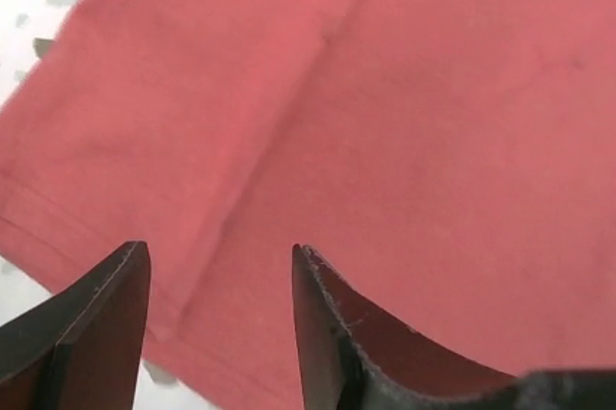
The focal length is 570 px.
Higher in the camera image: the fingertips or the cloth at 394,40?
The cloth at 394,40
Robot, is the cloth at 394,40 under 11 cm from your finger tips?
No
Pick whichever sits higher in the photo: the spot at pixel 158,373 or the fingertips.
The fingertips
